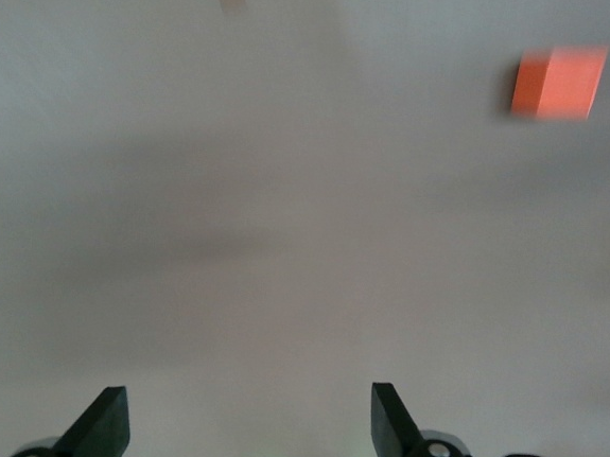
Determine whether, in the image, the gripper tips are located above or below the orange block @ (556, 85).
The gripper tips appear below the orange block @ (556, 85) in the image.

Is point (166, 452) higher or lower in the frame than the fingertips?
In the frame, point (166, 452) appears lower than the fingertips.

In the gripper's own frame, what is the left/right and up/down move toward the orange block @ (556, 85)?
Shift 25.8 cm right and 17.8 cm up.

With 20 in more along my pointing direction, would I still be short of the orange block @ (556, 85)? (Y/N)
N

